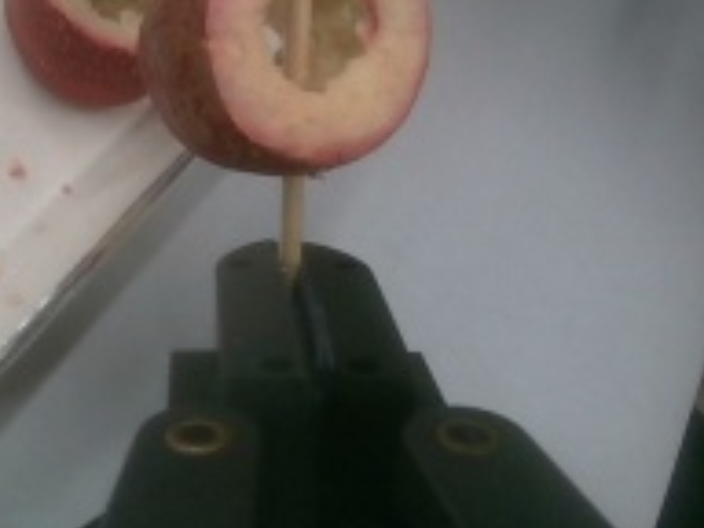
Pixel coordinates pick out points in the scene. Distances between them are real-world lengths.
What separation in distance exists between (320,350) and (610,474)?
107mm

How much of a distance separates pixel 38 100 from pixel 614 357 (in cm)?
13.2

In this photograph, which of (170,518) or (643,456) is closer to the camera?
(170,518)

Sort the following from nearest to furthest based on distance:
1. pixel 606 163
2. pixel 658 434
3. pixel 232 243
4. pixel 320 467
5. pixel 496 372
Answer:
pixel 320 467 < pixel 232 243 < pixel 496 372 < pixel 658 434 < pixel 606 163

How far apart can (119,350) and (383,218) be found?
0.207ft

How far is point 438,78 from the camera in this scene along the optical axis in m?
0.19

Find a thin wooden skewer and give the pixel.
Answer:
(291, 214)

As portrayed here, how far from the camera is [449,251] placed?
168 millimetres

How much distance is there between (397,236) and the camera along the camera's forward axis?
0.530 ft

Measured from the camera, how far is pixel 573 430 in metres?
0.17

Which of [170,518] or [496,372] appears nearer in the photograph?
[170,518]

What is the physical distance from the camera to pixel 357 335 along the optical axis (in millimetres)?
87

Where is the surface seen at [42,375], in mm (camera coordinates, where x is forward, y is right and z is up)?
(111, -45, -17)

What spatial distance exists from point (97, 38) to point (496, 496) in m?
0.09

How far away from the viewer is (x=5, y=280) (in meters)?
0.11

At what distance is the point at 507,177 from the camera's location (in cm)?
18.7

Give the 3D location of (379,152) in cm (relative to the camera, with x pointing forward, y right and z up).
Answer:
(16.7, 0.5, 2.3)

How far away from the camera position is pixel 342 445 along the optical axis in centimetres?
8.0
